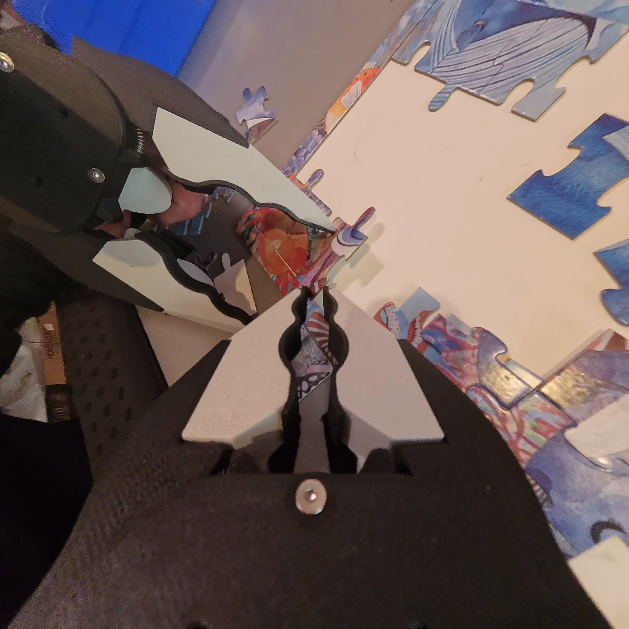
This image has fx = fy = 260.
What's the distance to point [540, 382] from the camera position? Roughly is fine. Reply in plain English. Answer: 11 centimeters, roughly.
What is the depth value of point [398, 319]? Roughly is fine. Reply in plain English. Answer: About 14 centimeters from the camera.
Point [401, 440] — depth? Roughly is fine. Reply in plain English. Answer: I'd say 6 centimeters.
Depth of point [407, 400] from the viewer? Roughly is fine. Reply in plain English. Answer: Approximately 7 centimeters.
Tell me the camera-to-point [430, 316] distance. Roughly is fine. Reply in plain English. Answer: Maybe 14 centimeters.
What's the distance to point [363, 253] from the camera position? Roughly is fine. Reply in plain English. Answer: About 16 centimeters.
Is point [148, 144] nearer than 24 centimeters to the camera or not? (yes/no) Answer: Yes.
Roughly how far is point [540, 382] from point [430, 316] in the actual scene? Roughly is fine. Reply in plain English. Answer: It comes to 5 centimeters.
